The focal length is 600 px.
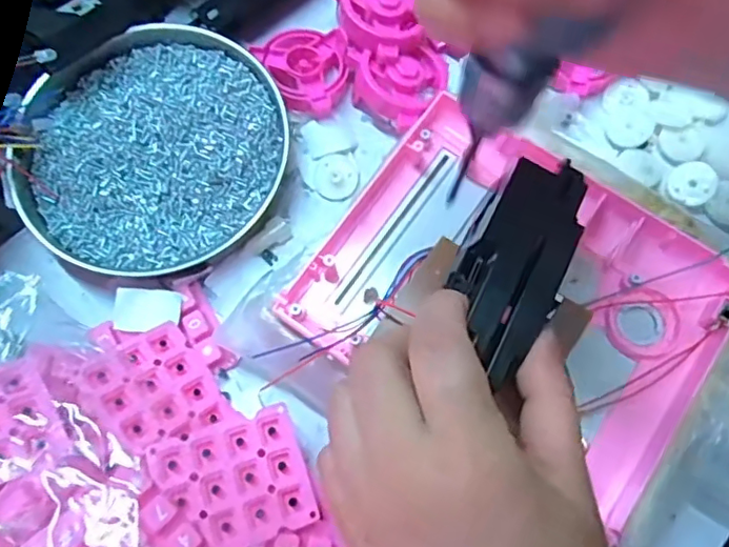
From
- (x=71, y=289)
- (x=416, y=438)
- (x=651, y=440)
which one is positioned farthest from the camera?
(x=71, y=289)

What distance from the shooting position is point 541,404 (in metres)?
0.21

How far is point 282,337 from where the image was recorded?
0.26 metres

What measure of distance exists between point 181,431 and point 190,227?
0.10m

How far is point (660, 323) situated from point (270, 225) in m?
0.19

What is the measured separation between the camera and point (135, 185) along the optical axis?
0.998 feet

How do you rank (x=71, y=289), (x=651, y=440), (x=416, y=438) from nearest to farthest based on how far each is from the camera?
(x=416, y=438), (x=651, y=440), (x=71, y=289)

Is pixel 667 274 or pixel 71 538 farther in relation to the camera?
pixel 667 274

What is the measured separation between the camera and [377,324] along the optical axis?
0.847 ft

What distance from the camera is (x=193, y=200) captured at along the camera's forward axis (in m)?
0.30

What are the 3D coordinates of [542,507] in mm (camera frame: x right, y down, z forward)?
(51, 67, 173)

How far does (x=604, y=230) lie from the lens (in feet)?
0.89

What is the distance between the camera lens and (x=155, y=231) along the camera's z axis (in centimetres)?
29.9

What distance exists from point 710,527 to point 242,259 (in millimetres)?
250

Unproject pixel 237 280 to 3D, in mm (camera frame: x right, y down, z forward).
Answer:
(-63, 3, 299)

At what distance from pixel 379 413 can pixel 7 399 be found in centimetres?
14.9

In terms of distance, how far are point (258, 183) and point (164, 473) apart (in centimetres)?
14.4

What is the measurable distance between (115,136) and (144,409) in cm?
14.0

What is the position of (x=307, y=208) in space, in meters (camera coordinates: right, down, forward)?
(-0.030, -0.034, 0.315)

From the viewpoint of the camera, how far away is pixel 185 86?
0.31 m

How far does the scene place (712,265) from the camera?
0.26 meters

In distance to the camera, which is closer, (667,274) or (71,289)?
(667,274)

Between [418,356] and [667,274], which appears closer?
[418,356]
